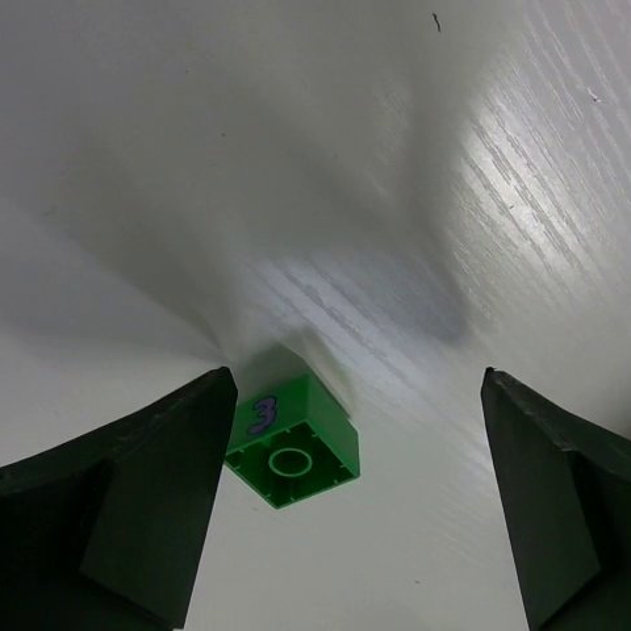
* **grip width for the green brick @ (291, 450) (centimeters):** 3.8
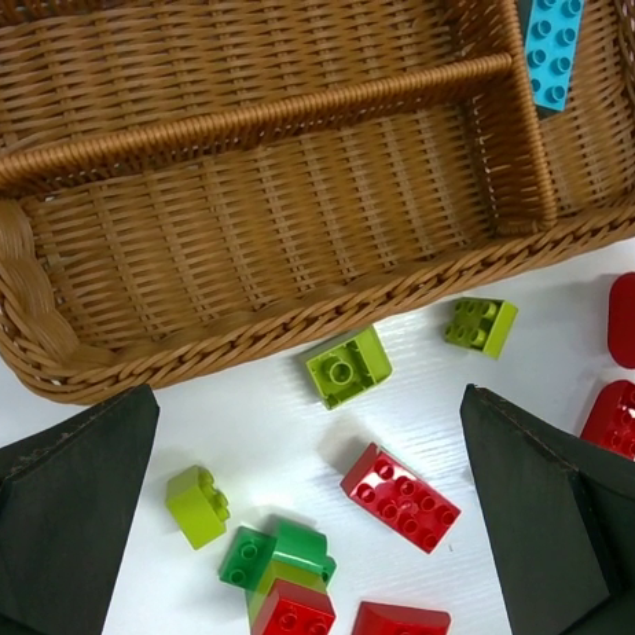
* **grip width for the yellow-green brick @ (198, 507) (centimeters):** 2.7
